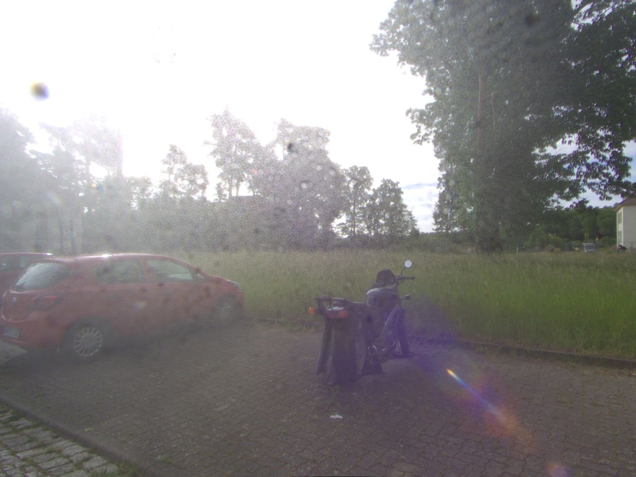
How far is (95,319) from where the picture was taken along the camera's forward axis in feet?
18.5

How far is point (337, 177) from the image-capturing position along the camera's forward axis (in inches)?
2125

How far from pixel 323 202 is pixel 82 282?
60932mm

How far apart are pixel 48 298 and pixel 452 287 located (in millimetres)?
6139

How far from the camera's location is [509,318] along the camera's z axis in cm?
598

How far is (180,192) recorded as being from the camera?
7702cm

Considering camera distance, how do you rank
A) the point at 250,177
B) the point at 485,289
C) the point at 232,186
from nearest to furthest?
the point at 485,289, the point at 232,186, the point at 250,177

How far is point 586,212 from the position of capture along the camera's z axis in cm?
2446

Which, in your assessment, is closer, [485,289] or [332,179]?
[485,289]

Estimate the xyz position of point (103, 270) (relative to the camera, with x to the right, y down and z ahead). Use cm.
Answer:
(-374, 55, 702)

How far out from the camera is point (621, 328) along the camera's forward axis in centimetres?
507

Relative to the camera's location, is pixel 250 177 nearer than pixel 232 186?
No

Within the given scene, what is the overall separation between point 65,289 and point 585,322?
291 inches

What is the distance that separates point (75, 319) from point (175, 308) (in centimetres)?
155

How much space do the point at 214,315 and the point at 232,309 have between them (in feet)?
1.70

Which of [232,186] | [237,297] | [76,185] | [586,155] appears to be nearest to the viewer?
[237,297]

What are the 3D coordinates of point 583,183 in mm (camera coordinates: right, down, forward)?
(17247, -3460, 24617)

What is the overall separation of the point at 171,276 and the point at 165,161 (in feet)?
247

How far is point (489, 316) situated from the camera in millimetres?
6171

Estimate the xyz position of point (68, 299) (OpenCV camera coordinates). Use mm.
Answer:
(-3369, 800, 5436)

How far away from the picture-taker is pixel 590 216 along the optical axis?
24.8 meters

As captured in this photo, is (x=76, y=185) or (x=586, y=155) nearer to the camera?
(x=586, y=155)

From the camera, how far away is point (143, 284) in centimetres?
632
